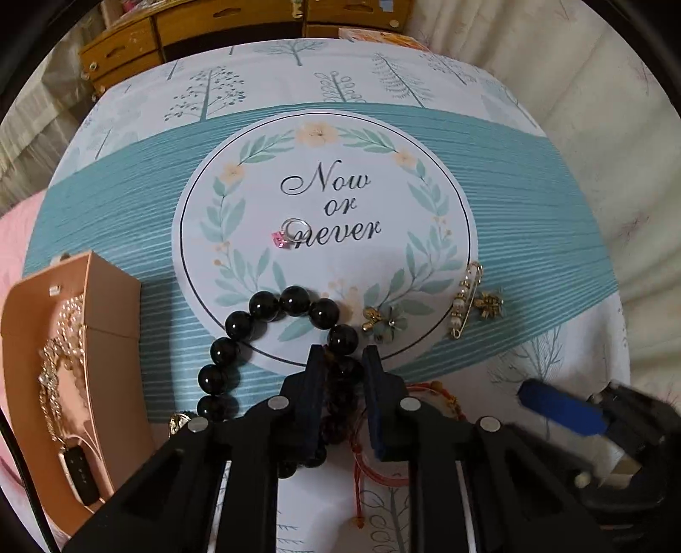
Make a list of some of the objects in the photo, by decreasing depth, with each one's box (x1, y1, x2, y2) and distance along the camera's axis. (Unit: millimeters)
1. pink gem ring: [272, 218, 312, 248], 147 mm
2. pearl safety pin brooch: [450, 261, 504, 339], 144 mm
3. gold flower earring: [473, 292, 504, 320], 144 mm
4. gold flower earring: [362, 305, 407, 344], 138 mm

